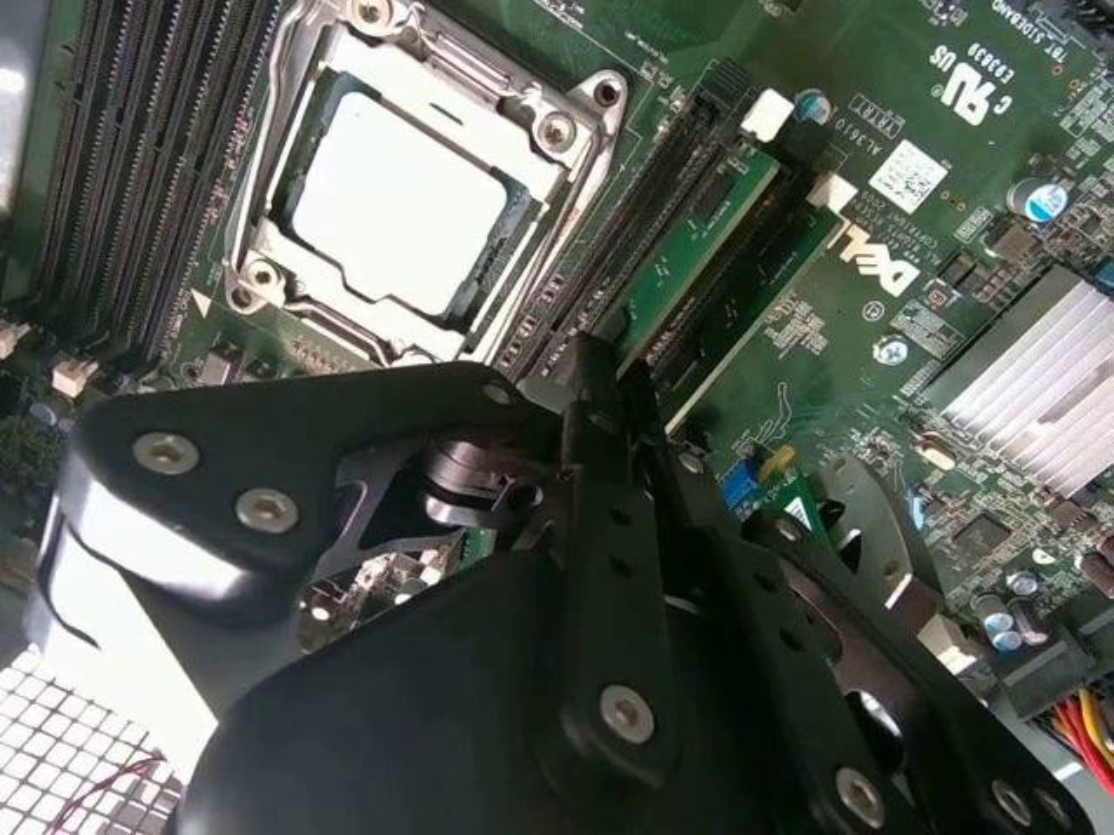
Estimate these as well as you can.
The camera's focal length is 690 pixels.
the white sticker seen at (x=907, y=178) camera distance ... 15 centimeters
sensor-to-CPU socket seen at (x=420, y=181) distance ... 16 centimeters
